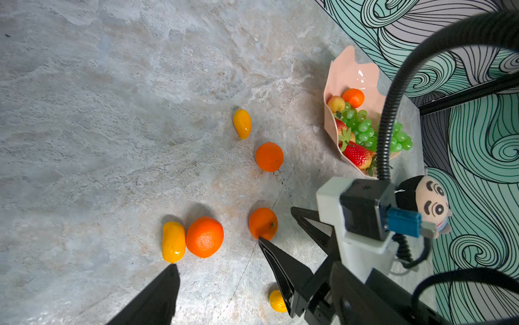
**To push the peach-pink shell-shaped fruit bowl at pixel (348, 75) off the nearer of the photo's left and right edges, which side of it do I poke, left or right?**
left

**To look directly at the peach-pink shell-shaped fruit bowl at pixel (348, 75), should a person sharing the camera's viewpoint turn right or left?**
right

**Of left or right, which half of the picture contains the red strawberry at pixel (355, 152)?**
right

